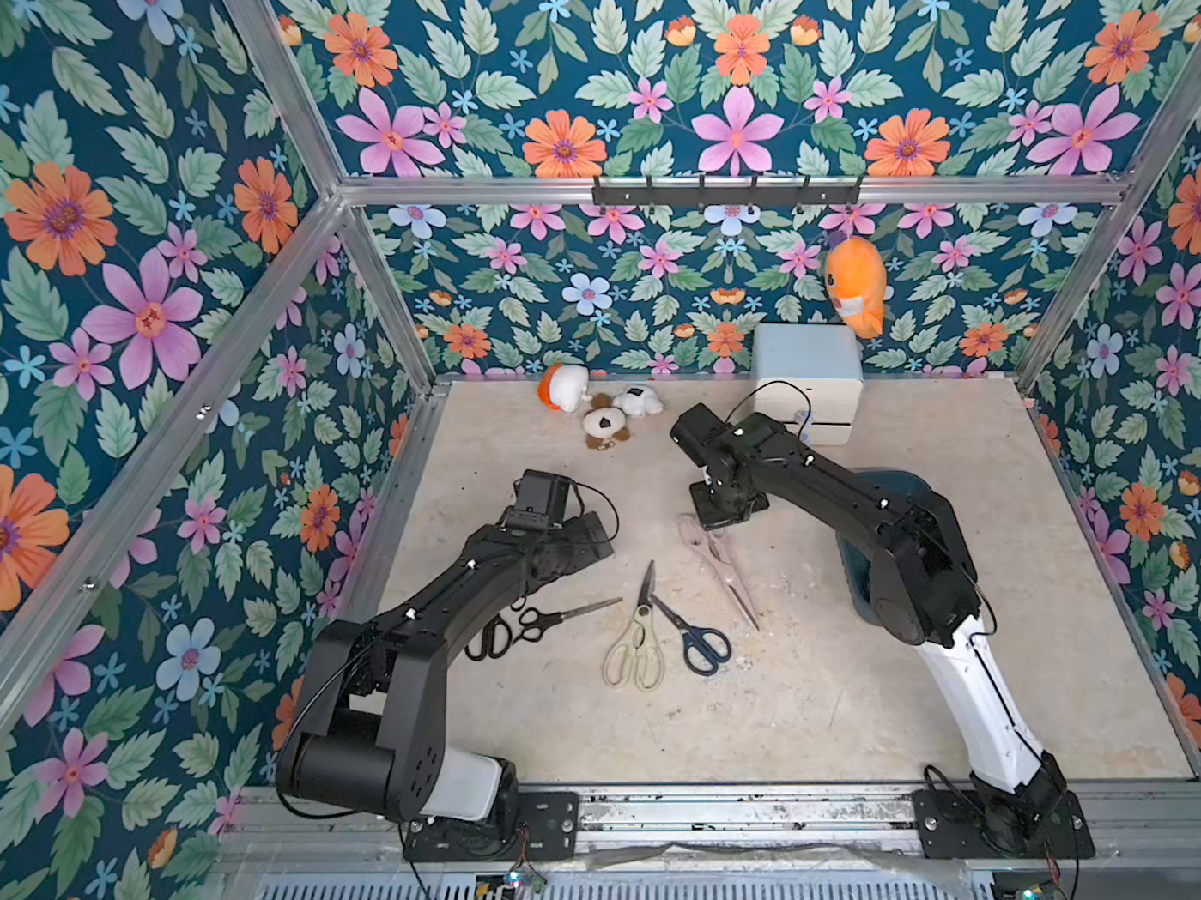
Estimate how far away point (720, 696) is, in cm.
85.7
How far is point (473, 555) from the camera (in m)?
0.619
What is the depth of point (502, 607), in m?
0.614
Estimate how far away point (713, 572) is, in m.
0.941
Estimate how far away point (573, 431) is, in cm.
114.6
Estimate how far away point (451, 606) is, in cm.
52.4
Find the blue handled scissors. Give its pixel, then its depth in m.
(704, 649), 0.893 m
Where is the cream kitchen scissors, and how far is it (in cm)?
(638, 659), 87.8 cm
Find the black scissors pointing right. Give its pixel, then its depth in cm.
(531, 622), 91.4 cm
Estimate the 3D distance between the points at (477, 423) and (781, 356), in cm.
56.9
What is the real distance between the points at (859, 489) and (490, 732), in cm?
58.5
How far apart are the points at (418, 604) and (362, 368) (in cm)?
70.0
